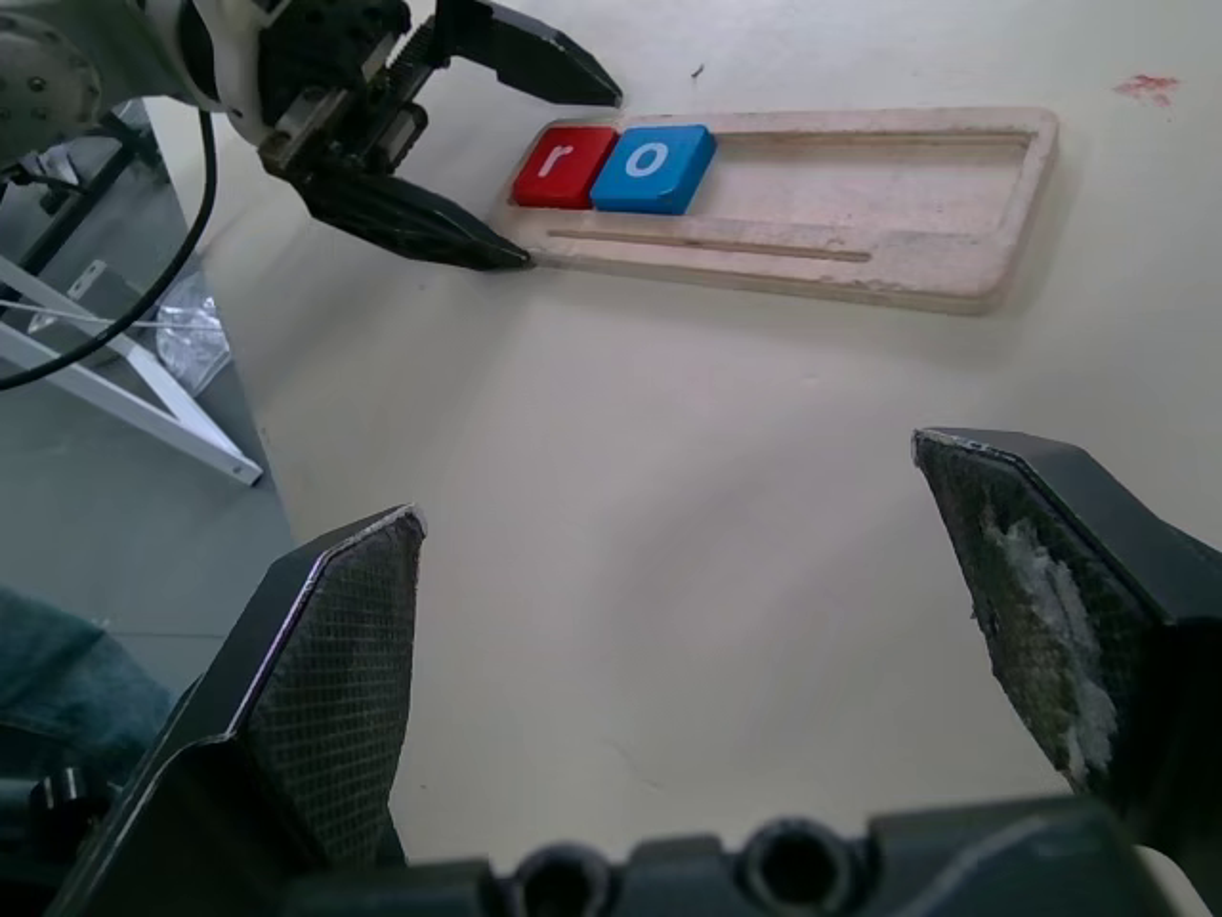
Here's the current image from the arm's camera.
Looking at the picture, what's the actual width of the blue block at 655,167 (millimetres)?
about 32 millimeters
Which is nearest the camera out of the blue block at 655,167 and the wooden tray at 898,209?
the wooden tray
